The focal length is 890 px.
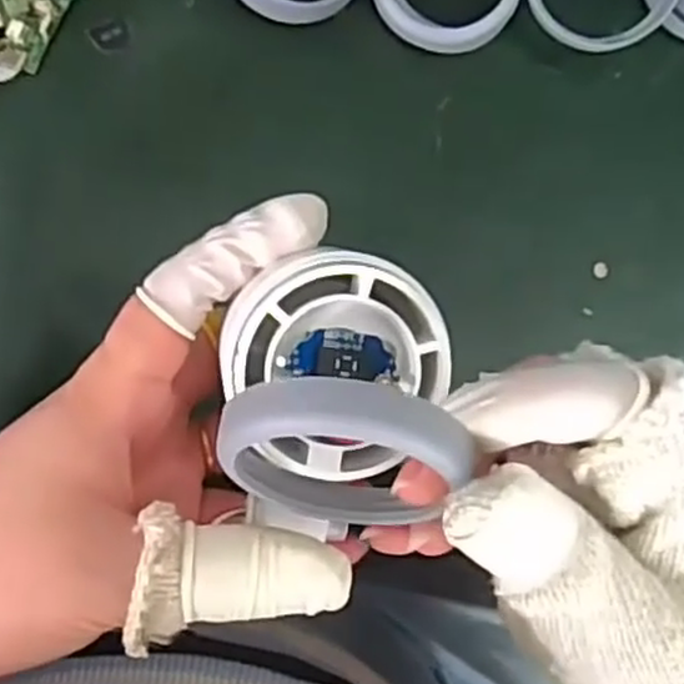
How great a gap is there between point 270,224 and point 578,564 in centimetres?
11.6

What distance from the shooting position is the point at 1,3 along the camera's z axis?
12.66 inches

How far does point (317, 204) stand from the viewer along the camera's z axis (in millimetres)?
245

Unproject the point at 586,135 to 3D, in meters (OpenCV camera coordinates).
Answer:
(0.100, -0.084, 0.370)

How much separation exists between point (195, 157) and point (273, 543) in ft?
0.606

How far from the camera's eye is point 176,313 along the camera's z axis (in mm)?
234

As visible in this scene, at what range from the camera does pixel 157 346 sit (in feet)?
0.768

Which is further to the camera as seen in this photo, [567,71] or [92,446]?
[567,71]

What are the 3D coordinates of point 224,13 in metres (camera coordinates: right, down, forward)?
(-0.045, -0.124, 0.343)

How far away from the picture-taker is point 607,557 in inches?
7.80

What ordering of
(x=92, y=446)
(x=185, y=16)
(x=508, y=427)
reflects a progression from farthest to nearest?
1. (x=185, y=16)
2. (x=92, y=446)
3. (x=508, y=427)

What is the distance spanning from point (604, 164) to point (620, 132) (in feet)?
0.050

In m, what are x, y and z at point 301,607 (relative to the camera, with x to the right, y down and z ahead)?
(-0.010, 0.065, 0.213)

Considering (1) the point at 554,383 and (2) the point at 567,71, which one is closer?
(1) the point at 554,383

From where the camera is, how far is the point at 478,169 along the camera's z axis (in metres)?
0.361

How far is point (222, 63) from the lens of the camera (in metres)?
0.345

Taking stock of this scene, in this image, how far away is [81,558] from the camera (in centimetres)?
20.9

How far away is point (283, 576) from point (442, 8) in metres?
0.253

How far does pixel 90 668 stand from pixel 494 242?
0.743 feet

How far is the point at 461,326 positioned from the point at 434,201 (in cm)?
5.1

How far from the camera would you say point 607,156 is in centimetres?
37.0

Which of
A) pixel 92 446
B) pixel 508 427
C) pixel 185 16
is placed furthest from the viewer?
pixel 185 16
